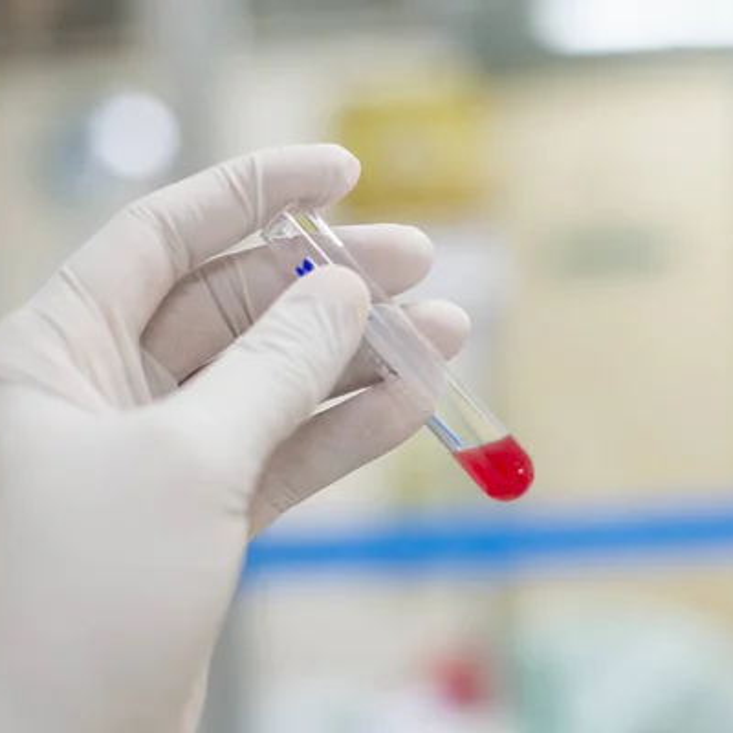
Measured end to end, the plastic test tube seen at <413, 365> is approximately 7 cm.
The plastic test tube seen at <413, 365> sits 36 cm from the camera.
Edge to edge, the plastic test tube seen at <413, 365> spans 1 cm.
